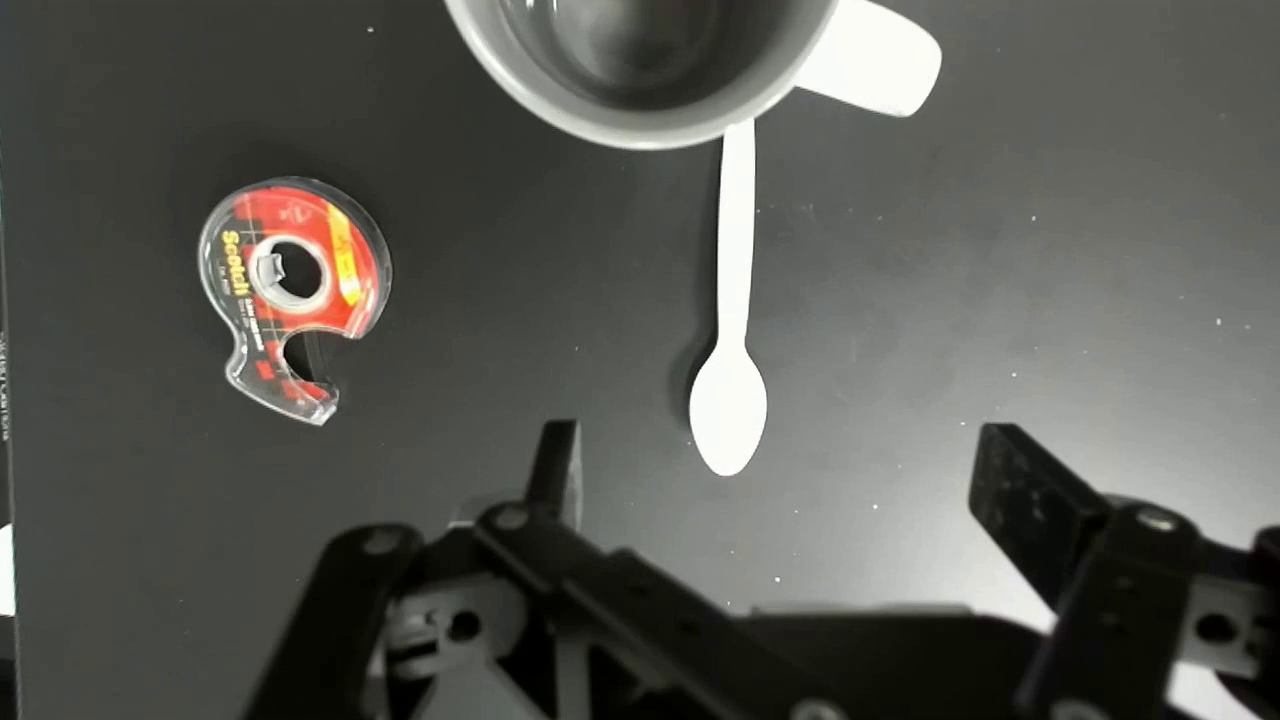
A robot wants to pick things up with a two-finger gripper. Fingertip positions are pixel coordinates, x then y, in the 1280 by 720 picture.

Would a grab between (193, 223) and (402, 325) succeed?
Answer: Yes

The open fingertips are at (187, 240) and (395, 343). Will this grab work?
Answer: Yes

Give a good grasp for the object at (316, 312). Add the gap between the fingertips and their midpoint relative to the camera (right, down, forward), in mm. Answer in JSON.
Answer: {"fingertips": [[184, 232], [398, 344]], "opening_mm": 88, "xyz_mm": [-136, -29, 285]}

